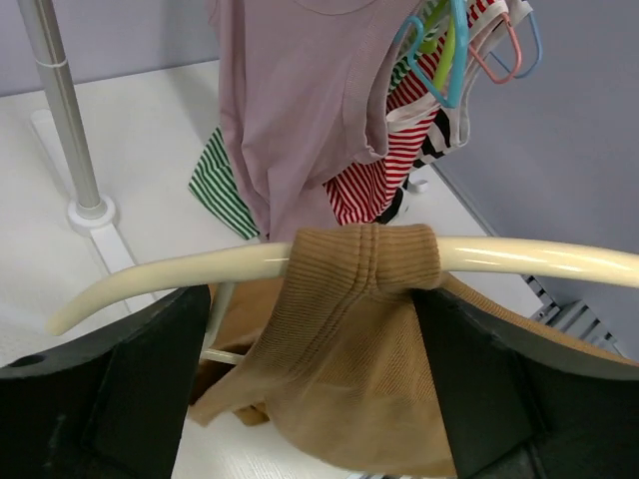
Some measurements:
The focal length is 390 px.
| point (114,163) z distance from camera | 57.2 cm |
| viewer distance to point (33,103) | 58.0 cm |
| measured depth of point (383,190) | 52.4 cm |
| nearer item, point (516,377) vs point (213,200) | Point (516,377) |
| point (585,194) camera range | 64.0 cm |
